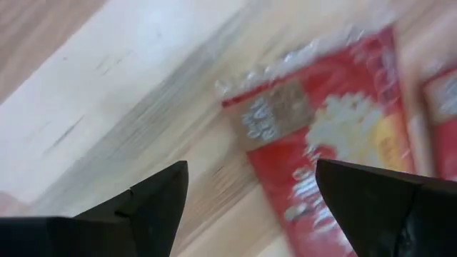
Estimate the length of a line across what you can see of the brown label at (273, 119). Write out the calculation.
Physical size ≈ 2.7 cm
Edge pixels: (261, 92), (281, 136)
Size in pixels = √((281 - 261)² + (136 - 92)²) = 48 px
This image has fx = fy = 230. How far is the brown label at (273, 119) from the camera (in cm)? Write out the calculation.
Depth = focal length × physical size / size in pixels = 230 × 2.7 / 48 = 12.9 cm
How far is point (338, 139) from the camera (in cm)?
13.3
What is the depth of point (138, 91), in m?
0.110
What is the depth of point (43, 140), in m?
0.111
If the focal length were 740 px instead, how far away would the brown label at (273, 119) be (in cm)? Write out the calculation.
Depth = focal length × physical size / size in pixels = 740 × 2.7 / 48 = 41.6 cm
